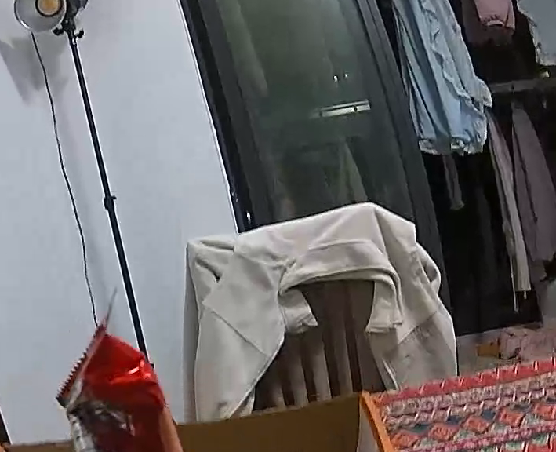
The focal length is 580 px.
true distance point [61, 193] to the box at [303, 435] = 1.63 meters
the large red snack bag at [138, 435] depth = 0.11 meters
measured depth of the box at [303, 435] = 0.45 meters
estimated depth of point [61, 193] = 1.86 meters
